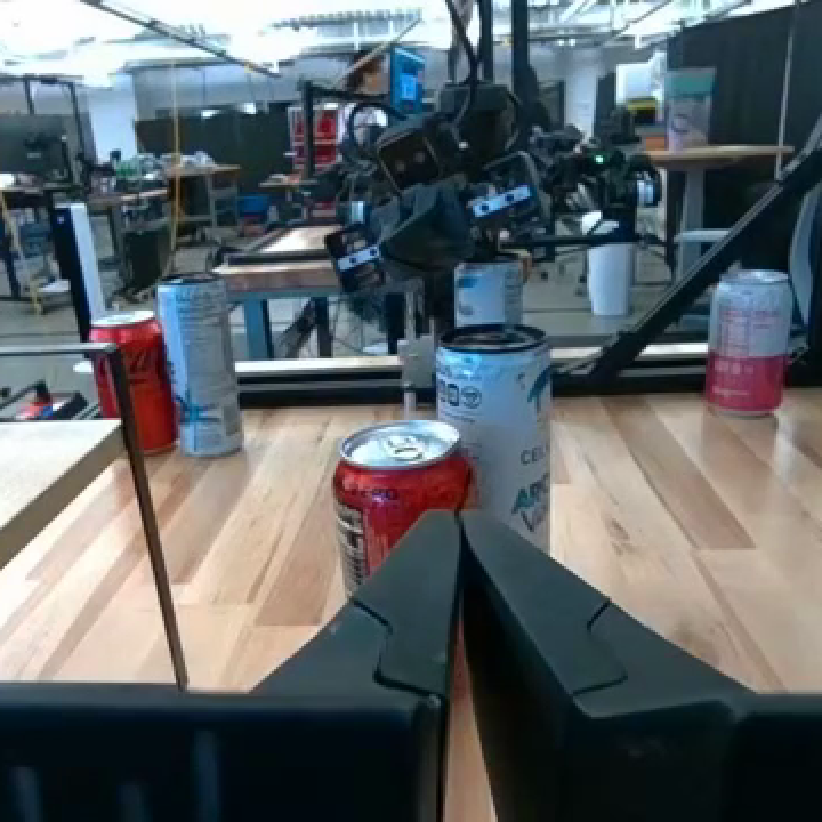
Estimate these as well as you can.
If the jaws kept going straight ahead, would they pass within 5 centimetres of the red can at (403, 476)? -> No
Is the red can at (403, 476) beyond where the jaws end up after a 8 centimetres advance along their pointing direction? -> Yes
